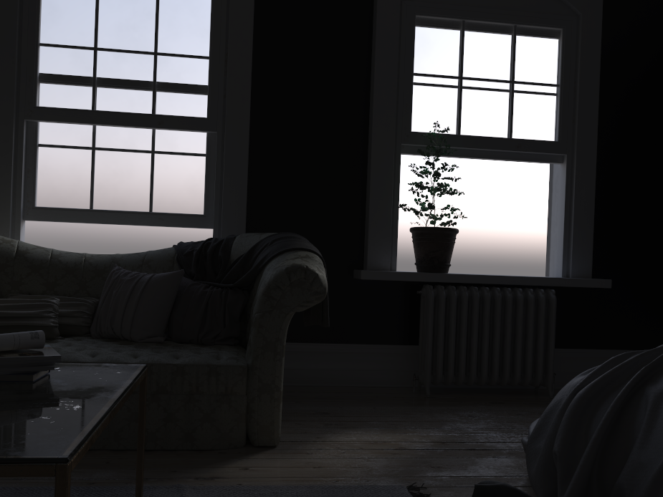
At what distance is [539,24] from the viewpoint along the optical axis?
16.9 ft

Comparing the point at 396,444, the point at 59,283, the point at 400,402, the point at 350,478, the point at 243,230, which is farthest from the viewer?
the point at 243,230

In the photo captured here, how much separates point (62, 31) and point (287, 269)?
2.77 metres

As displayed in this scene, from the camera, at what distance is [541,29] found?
203 inches

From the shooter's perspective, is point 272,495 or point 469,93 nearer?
point 272,495

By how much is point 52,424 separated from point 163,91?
371 cm

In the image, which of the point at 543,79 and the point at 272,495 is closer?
the point at 272,495

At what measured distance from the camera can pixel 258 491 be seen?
2570 millimetres

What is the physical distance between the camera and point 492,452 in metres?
3.30

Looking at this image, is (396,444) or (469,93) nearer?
(396,444)

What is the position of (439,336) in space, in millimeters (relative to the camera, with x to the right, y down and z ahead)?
(799, 649, 4693)

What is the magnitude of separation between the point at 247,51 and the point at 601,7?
9.38 feet

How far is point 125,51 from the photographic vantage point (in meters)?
4.67

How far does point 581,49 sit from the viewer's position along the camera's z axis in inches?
203

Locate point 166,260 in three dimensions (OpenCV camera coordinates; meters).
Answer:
(-1.08, 0.08, 4.13)

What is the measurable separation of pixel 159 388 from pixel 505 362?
8.91 feet

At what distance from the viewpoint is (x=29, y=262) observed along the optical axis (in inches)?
157

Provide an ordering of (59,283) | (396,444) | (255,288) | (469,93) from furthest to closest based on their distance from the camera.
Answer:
(469,93) > (59,283) > (255,288) > (396,444)

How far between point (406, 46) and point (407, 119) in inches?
22.0

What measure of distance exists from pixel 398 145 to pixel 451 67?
0.77 metres

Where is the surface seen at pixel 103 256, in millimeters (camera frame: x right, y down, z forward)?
(-1511, 55, 4184)

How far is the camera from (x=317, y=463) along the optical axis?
9.80 feet

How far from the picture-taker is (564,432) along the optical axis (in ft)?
7.92
